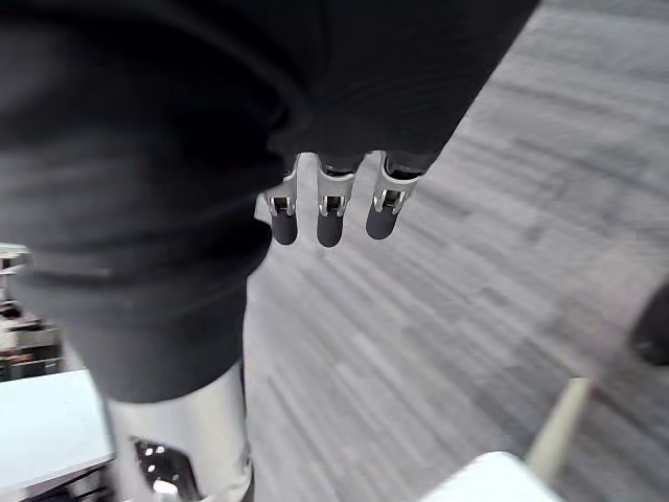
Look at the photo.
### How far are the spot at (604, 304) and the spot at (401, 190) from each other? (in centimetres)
53.7 centimetres.

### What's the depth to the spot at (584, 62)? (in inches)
19.1 inches.

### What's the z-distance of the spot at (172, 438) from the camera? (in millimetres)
75 millimetres.

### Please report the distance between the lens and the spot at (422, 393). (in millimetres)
728 millimetres.

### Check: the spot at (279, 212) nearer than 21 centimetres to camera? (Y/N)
Y.

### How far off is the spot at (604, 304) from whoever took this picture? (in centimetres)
48.7 centimetres.

